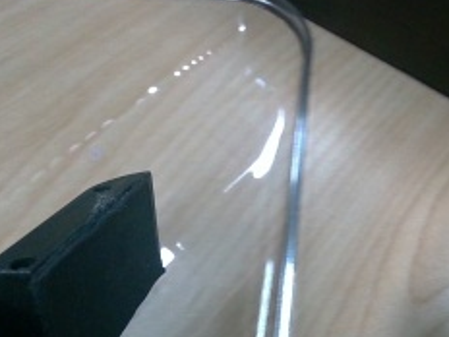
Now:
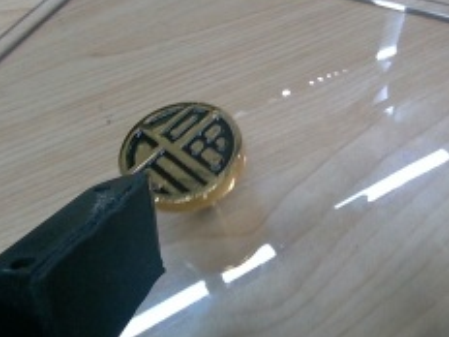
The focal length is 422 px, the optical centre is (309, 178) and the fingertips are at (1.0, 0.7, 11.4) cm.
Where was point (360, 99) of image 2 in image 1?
[64, 90]
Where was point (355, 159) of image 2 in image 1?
[57, 153]
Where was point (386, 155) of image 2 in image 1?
[84, 141]
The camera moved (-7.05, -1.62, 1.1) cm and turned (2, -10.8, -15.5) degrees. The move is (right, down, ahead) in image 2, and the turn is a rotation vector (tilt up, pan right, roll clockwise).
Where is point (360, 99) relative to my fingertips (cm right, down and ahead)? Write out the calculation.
Match in image 1: (64, 90)
Lens distortion: small
Corrected for the turn = (64, 90) rotated by (-2, 10.8, 15.5) degrees = (188, 65)
Disparity in x = 188 - 360 = -172 px
Pixels from centre = 188 - 309 = -121 px
Depth = (focal length * move right - pixels from centre * move ahead) / disparity = (422 * (-7.05) - (-121) * 1.1) / (-172) = (-2975.1 - (-133.1)) / (-172) = -2842 / (-172) = 16.5 cm
Right of the camera = (x - centre x) * depth / focal length = (360 - 309) * 16.5 / 422 = 2.0 cm
Down from the camera = (y - centre y) * depth / focal length = (99 - 178) * 16.5 / 422 = -3.1 cm
From the fingertips = (right, down, depth) - fingertips = (2.0, -3.1, 16.5) - (1.0, 0.7, 11.4) = (1.0, -3.8, 5.1) cm
Between the fingers? no
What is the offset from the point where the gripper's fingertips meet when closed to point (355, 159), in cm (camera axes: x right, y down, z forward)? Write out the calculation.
Match in image 1: (57, 153)
Lens distortion: small
Corrected for the turn = (57, 153) rotated by (-2, 10.8, 15.5) degrees = (167, 119)
Disparity in x = 167 - 355 = -188 px
Pixels from centre = 167 - 309 = -142 px
Depth = (focal length * move right - pixels from centre * move ahead) / disparity = (422 * (-7.05) - (-142) * 1.1) / (-188) = (-2975.1 - (-156.2)) / (-188) = -2818.9 / (-188) = 15.0 cm
Right of the camera = (x - centre x) * depth / focal length = (355 - 309) * 15.0 / 422 = 1.6 cm
Down from the camera = (y - centre y) * depth / focal length = (159 - 178) * 15.0 / 422 = -0.7 cm
From the fingertips = (right, down, depth) - fingertips = (1.6, -0.7, 15.0) - (1.0, 0.7, 11.4) = (0.6, -1.4, 3.6) cm
Between the fingers? no
